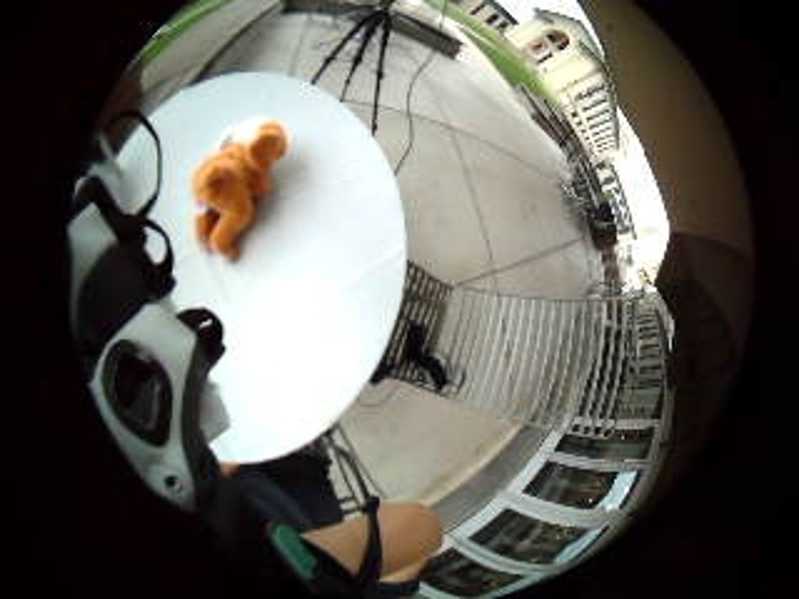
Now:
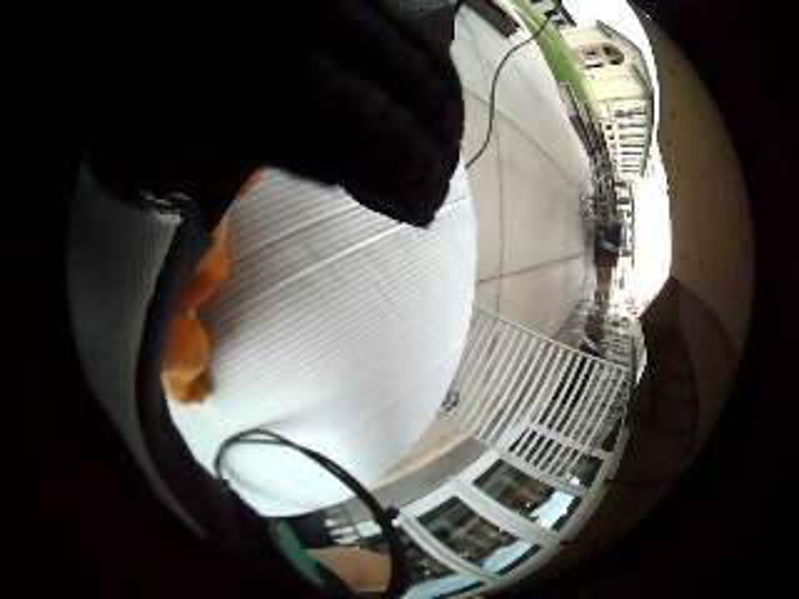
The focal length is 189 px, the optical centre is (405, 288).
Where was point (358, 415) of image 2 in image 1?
[329, 280]
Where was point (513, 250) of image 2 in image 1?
[501, 247]
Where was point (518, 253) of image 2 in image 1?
[507, 248]
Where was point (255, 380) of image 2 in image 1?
[271, 245]
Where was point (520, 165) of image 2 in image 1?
[488, 171]
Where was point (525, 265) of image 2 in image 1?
[518, 259]
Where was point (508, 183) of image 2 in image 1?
[480, 188]
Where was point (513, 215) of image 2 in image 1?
[492, 215]
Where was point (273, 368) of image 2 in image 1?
[282, 237]
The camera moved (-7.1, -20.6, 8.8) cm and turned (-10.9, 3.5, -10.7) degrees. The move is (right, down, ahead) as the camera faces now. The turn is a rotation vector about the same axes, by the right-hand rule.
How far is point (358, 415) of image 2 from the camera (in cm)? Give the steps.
In image 1: (329, 280)
Lens distortion: too large to triangulate
Depth by eye ≈ 15.9 cm
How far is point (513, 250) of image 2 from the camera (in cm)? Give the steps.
In image 1: (501, 247)
Lens distortion: too large to triangulate
Depth by eye ≈ 159.9 cm
